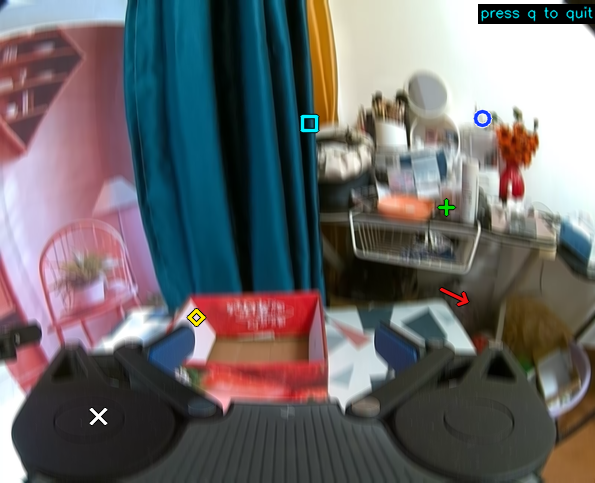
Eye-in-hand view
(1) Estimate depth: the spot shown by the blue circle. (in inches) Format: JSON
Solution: {"value_in": 29.7}
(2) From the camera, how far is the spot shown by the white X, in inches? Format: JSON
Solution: {"value_in": 1.7}
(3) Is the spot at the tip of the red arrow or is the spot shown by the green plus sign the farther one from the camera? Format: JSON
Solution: {"value": "spot at the tip of the red arrow"}
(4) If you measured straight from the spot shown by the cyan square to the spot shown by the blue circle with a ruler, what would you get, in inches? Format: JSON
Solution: {"value_in": 28.2}
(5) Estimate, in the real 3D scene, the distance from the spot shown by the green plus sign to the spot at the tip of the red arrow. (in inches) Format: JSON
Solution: {"value_in": 26.4}
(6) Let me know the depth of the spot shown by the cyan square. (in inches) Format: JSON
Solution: {"value_in": 26.3}
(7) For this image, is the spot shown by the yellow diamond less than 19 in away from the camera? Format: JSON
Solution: {"value": false}
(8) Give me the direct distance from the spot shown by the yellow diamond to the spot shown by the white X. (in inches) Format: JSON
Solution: {"value_in": 23.4}
